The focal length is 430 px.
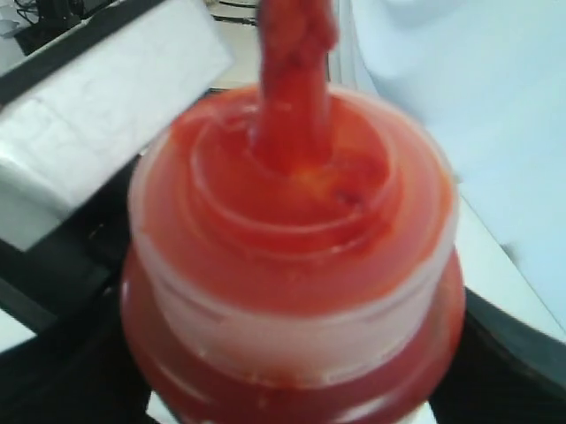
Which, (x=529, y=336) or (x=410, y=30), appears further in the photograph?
(x=410, y=30)

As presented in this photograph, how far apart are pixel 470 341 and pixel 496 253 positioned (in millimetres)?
573

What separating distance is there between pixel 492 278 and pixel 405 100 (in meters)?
0.50

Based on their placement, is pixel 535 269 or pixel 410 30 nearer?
pixel 535 269

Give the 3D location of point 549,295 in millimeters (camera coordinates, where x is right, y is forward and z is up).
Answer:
(308, 508, -116)

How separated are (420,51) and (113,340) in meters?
0.90

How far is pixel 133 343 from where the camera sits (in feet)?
0.26

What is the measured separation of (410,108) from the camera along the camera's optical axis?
2.991 feet

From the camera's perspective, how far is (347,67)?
1341mm

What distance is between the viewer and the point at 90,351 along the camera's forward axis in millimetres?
73

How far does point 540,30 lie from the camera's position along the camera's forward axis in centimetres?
52.3

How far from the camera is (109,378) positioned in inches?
2.74

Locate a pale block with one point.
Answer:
(97, 116)

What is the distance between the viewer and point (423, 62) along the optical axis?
85.2 centimetres

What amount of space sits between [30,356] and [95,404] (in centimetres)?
1.4

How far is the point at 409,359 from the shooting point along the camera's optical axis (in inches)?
3.35

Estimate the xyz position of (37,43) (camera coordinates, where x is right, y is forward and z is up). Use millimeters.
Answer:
(-812, 1458, 504)

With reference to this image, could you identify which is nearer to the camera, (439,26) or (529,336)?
(529,336)
